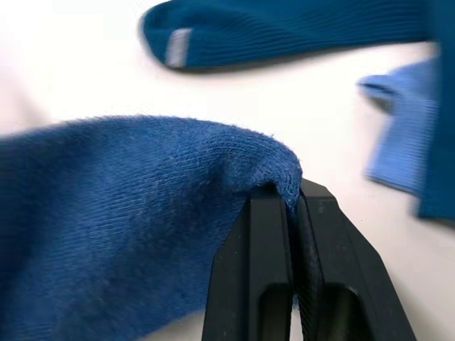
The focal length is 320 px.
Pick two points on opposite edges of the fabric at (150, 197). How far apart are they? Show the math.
True size ≈ 6.4 cm
Edges: (150, 117), (150, 331)
Apparent size = 331 − 117 = 214 px
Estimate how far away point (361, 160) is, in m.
0.144
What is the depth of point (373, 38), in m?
0.182
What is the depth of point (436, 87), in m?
0.150
